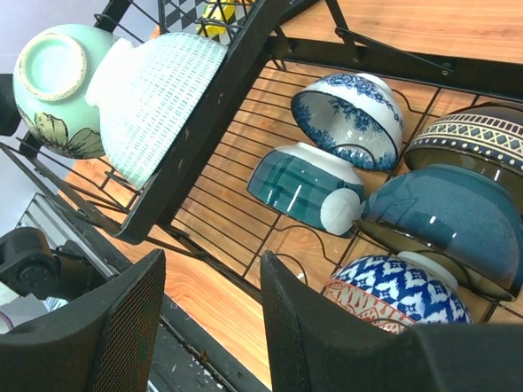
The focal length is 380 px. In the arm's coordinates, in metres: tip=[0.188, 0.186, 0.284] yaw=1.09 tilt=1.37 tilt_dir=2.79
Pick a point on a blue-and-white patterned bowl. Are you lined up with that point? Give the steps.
Blue-and-white patterned bowl: pixel (347, 92)
Going straight down, the gripper lands at: (380, 339)
Offset right in the picture ~ 0.033 m (measured parallel to the ground, though from here the point appears left of the landing spot)
Offset up in the picture ~ 0.188 m
Picture right, in the arm's axes = (cos(yaw), sin(yaw)) = (cos(1.09), sin(1.09)) = (0.462, 0.887)
Picture up, in the arm's axes = (-sin(yaw), cos(yaw)) = (-0.887, 0.462)
Move = offset right * picture right + offset up * picture up = 0.033 * (0.462, 0.887) + 0.188 * (-0.887, 0.462) = (-0.152, 0.116) m
Goal = tip + move = (0.188, 0.186) + (-0.152, 0.116) = (0.036, 0.302) m
Length of the move = sqrt((-0.152)**2 + 0.116**2) = 0.191 m
Lined up (within 0.02 m)? 0.191 >= 0.02, so no
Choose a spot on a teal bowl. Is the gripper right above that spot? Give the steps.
Teal bowl: pixel (62, 55)
Going straight down, the gripper lands at: (380, 339)
Offset right in the picture ~ -0.134 m
Offset up in the picture ~ 0.182 m
Picture right, in the arm's axes = (cos(yaw), sin(yaw)) = (cos(1.09), sin(1.09)) = (0.462, 0.887)
Picture up, in the arm's axes = (-sin(yaw), cos(yaw)) = (-0.887, 0.462)
Move = offset right * picture right + offset up * picture up = -0.134 * (0.462, 0.887) + 0.182 * (-0.887, 0.462) = (-0.223, -0.035) m
Goal = tip + move = (0.188, 0.186) + (-0.223, -0.035) = (-0.035, 0.151) m
Length of the move = sqrt((-0.223)**2 + (-0.035)**2) = 0.226 m
Lined up (within 0.02 m)? 0.226 >= 0.02, so no
